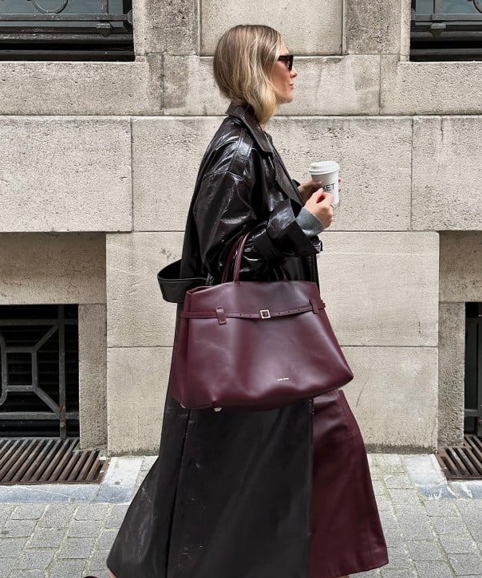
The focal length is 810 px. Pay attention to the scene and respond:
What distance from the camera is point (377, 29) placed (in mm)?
4727

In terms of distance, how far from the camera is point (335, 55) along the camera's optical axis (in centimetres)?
485

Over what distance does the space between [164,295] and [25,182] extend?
2272 millimetres

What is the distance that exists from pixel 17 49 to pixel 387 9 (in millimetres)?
2306

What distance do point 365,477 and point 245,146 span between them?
4.18 ft

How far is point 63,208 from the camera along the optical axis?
15.6 ft

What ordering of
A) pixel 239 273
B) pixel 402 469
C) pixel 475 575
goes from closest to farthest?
pixel 239 273 < pixel 475 575 < pixel 402 469

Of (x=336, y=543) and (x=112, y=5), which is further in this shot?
(x=112, y=5)

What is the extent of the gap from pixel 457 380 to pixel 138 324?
6.63 ft

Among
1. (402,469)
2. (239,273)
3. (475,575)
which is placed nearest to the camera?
(239,273)

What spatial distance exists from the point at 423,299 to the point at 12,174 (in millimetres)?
2516

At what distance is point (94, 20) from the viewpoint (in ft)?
16.5

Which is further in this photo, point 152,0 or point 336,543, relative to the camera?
point 152,0

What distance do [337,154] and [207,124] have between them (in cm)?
78

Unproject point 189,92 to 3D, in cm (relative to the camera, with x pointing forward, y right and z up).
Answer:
(475, -30, 114)

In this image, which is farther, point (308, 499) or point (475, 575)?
point (475, 575)

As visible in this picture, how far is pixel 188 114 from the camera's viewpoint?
4759mm

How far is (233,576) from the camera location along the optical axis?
272cm

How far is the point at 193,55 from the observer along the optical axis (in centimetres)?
476

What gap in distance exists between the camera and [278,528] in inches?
109

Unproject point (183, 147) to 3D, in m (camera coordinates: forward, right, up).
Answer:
(4.72, -0.34, 0.82)

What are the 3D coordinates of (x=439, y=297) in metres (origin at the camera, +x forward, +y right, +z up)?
(5.03, 1.24, -0.05)

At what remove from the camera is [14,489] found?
14.4 feet
